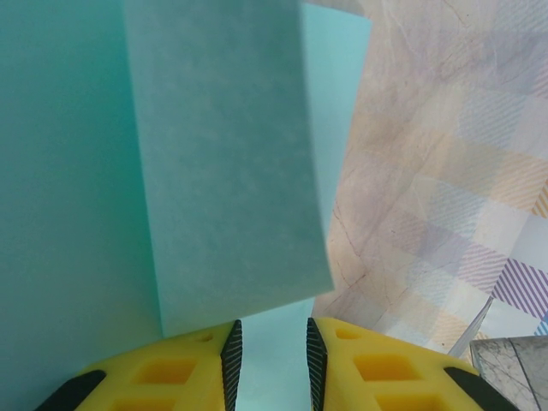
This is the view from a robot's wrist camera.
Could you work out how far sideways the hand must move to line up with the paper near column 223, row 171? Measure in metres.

Left by 0.010 m

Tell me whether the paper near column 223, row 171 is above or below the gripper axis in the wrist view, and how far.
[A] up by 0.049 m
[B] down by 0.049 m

[A] up by 0.049 m

